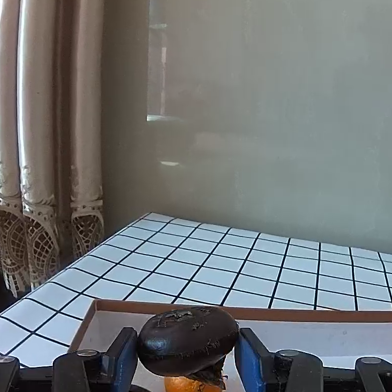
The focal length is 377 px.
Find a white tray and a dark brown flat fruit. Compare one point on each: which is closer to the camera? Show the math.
White tray: pixel (314, 337), depth ≈ 28.5 cm
Dark brown flat fruit: pixel (187, 340), depth ≈ 13.2 cm
Depths: 13.2 < 28.5
Closer to the camera: dark brown flat fruit
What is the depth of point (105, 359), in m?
0.106
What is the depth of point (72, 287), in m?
0.394
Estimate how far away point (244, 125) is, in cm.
55.9
